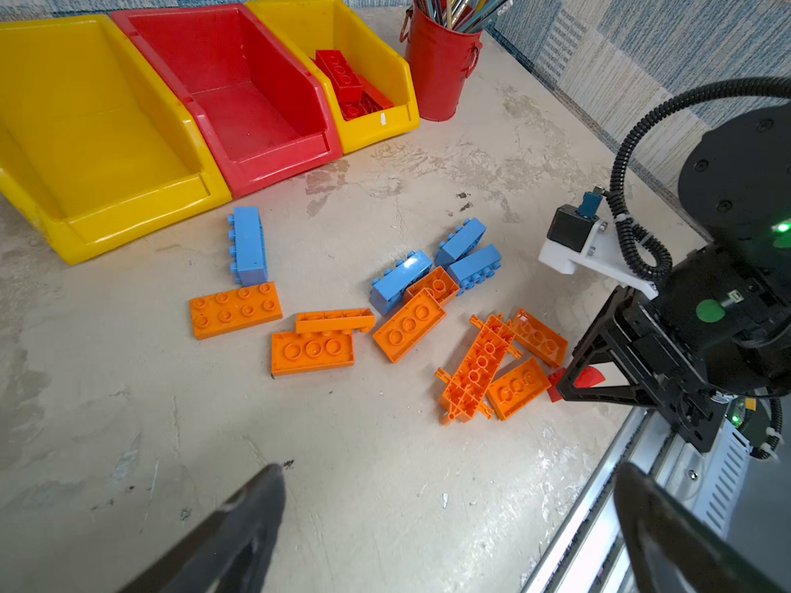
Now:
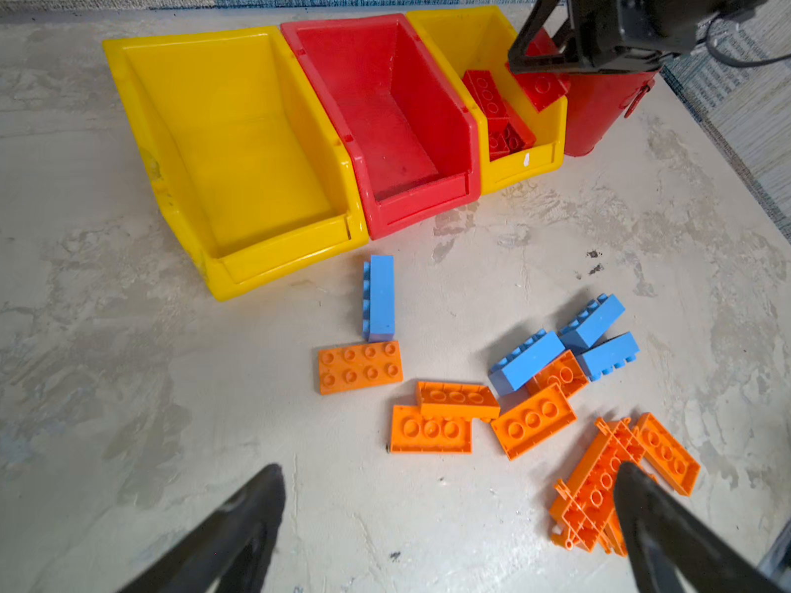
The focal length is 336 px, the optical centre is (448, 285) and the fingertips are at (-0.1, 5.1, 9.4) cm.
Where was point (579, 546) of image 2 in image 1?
[460, 416]
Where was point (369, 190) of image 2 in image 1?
[221, 147]
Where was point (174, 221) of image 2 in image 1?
[0, 181]
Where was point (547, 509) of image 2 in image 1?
[436, 400]
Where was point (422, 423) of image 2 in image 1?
[303, 345]
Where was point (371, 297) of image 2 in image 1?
[236, 242]
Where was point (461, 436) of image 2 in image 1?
[344, 351]
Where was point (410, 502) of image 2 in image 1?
[300, 417]
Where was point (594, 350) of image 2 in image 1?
[460, 261]
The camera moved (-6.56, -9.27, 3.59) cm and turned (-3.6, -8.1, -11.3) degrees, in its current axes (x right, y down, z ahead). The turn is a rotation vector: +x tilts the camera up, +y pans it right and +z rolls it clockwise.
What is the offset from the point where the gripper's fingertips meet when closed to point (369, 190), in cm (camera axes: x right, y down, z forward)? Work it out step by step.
In image 1: (221, 147)
Lens distortion: small
Without the rotation = (221, 147) rotated by (3.6, 8.1, 11.3) degrees = (310, 97)
Shift in y = 97 - 190 = -93 px
Pixels from centre = 97 - 285 = -188 px
Depth = (focal length * move down - pixels from centre * move ahead) / shift = (336 * (-9.27) - (-188) * 3.59) / (-93) = (-3114.72 - (-674.92)) / (-93) = -2439.8 / (-93) = 26.2 cm
Right of the camera ≈ -6.1 cm
Down from the camera ≈ -6.9 cm
From the fingertips = (right, down, depth) - fingertips = (-6.1, -6.9, 26.2) - (-0.1, 5.1, 9.4) = (-6.0, -12.0, 16.8) cm
Is that point where the fingertips would close? no
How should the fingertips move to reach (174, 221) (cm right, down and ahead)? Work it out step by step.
In image 1: (0, 181)
Lens distortion: small
Without the rotation = (0, 181) rotated by (3.6, 8.1, 11.3) degrees = (128, 104)
Shift in y = 104 - 221 = -117 px
Pixels from centre = 104 - 285 = -181 px
Depth = (focal length * move down - pixels from centre * move ahead) / shift = (336 * (-9.27) - (-181) * 3.59) / (-117) = (-3114.72 - (-649.79)) / (-117) = -2464.93 / (-117) = 21.1 cm
Right of the camera ≈ -17.2 cm
Down from the camera ≈ -3.7 cm
From the fingertips = (right, down, depth) - fingertips = (-17.2, -3.7, 21.1) - (-0.1, 5.1, 9.4) = (-17.1, -8.8, 11.7) cm
Is that point where the fingertips would close? no
